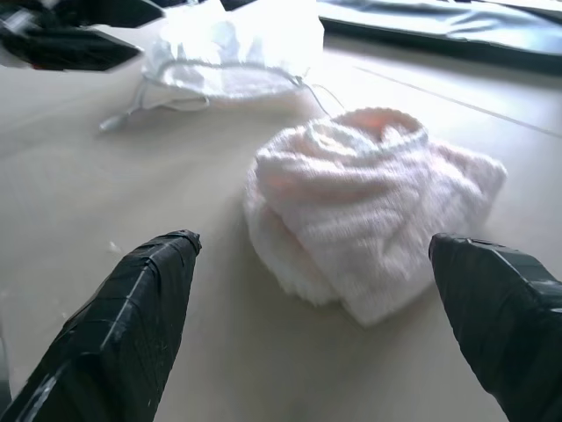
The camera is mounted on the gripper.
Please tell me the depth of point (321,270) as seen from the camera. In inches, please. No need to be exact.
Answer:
6 inches.
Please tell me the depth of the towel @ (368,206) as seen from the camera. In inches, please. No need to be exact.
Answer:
6 inches.
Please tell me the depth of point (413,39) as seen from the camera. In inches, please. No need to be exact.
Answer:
17 inches.
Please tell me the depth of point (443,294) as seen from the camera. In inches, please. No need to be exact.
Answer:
4 inches.
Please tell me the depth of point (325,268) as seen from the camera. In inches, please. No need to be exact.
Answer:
6 inches.
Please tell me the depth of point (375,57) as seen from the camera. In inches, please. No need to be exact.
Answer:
17 inches.
